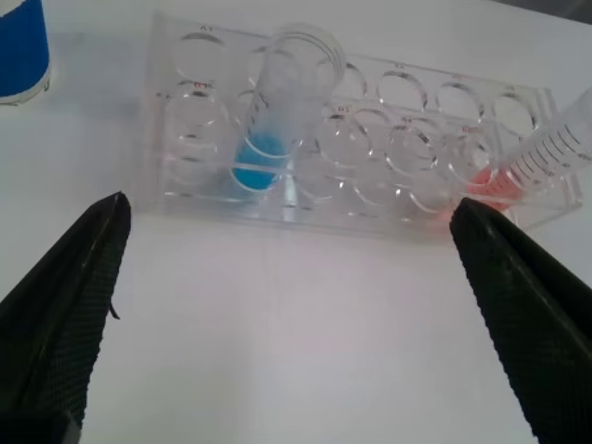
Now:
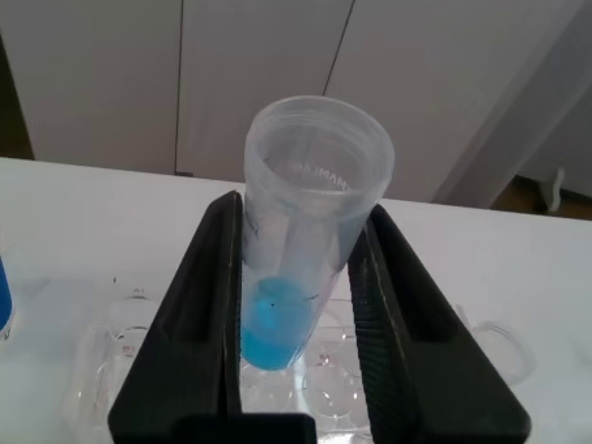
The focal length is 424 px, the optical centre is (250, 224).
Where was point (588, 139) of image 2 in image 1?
out of view
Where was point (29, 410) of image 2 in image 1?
[80, 163]
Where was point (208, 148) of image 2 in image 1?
out of view
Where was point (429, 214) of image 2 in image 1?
[503, 14]
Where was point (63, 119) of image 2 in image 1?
out of view
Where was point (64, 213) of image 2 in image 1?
out of view
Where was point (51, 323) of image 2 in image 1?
[92, 79]
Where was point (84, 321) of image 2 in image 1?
[128, 82]
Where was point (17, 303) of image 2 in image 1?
[53, 54]
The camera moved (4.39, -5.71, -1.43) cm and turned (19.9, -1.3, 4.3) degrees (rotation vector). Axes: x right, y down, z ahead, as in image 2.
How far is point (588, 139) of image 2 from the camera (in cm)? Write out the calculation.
In image 1: out of view, so can't triangulate
Depth by eye ~ 146.7 cm
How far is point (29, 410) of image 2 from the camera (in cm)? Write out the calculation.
In image 1: (80, 163)
Lens distortion: small
Without the rotation = (80, 163) rotated by (-19.9, 1.3, -4.3) degrees = (90, 324)
Shift in y = 324 - 410 = -86 px
Pixels from centre = 324 - 224 = 100 px
Depth = (focal length * move down - pixels from centre * move ahead) / shift = (424 * (-5.71) - 100 * (-1.43)) / (-86) = (-2421.04 - (-143)) / (-86) = -2278.04 / (-86) = 26.5 cm
